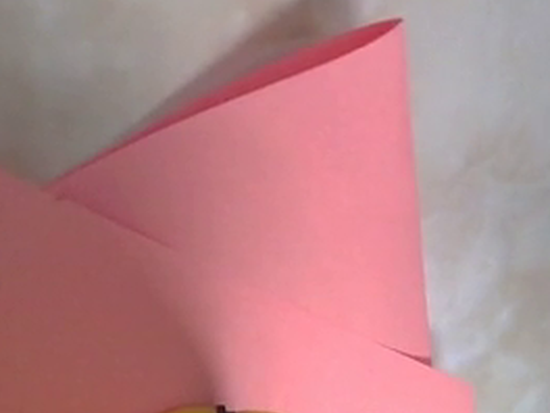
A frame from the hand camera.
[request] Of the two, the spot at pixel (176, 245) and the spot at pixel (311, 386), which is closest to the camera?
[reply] the spot at pixel (176, 245)
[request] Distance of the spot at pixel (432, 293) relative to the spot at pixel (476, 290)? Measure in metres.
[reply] about 0.014 m
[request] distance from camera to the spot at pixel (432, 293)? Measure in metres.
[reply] about 0.128 m
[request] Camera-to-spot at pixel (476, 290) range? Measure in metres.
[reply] about 0.139 m
